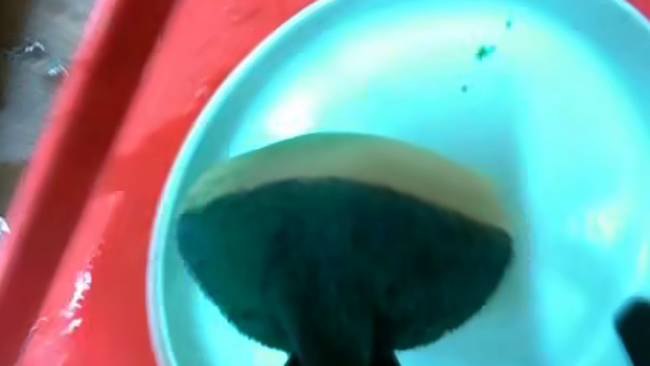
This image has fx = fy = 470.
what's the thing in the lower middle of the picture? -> it looks like a sponge with a dark green side and a yellowish side.
Say the depth of the spot at pixel (378, 25). A rough figure will do. Tell me briefly. -> Looks like 5 in.
Tell me how far into the scene the spot at pixel (42, 184) sits, measured from the camera. A rough figure will do. Tell me briefly. -> Roughly 5 in from the viewpoint.
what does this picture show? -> a blurry close-up of a dark green and yellowish sponge-like pad held over a pale turquoise plate in a red tray.
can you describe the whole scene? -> a shiny turquoise plate sits on a bright red tray-like surface, with a few small dark green specks near the top of the plate. a two-tone pad, dark green and tan, is squeezed by something dark at the bottom edge. a bit of grey and brown background shows at the upper left, and the image is quite blurry.
Which object, the mint plate at (574, 125) or the sponge at (345, 261), has more distance to the camera? Tell me briefly. -> I think the mint plate.
